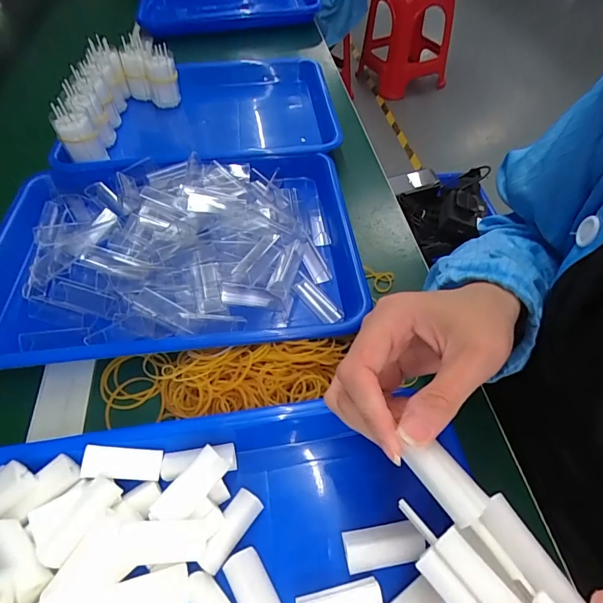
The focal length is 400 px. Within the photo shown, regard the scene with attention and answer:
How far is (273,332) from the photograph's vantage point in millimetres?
305

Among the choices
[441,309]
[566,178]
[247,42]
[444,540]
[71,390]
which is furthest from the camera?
[247,42]

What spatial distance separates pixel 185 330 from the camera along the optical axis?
0.307m

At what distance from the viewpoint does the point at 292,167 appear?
455mm

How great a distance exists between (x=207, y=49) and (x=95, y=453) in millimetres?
704

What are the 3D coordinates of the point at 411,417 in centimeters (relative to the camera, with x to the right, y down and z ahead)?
(5.0, 5.3, 18.1)

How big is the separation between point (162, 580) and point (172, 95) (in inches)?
21.34

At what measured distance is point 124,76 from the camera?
0.527 metres

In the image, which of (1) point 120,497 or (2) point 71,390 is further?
(2) point 71,390

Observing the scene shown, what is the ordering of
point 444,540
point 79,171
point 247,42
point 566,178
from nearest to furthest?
point 444,540 → point 566,178 → point 79,171 → point 247,42

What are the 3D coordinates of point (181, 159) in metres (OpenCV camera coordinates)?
(-0.127, -0.150, 0.423)

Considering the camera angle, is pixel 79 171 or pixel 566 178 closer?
pixel 566 178

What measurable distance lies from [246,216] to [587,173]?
26.6 centimetres

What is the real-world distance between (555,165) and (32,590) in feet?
1.364

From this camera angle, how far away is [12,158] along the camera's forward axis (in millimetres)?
714

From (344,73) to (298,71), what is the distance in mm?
1656

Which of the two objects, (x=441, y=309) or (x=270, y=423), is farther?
(x=270, y=423)

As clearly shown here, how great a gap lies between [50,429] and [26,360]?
0.054 metres

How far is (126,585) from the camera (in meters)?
0.200

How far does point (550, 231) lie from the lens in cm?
30.9

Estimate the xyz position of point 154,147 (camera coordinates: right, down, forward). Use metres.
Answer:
(-0.202, -0.212, 0.548)

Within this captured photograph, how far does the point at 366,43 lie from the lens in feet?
6.898

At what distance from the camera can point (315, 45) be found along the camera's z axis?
698mm
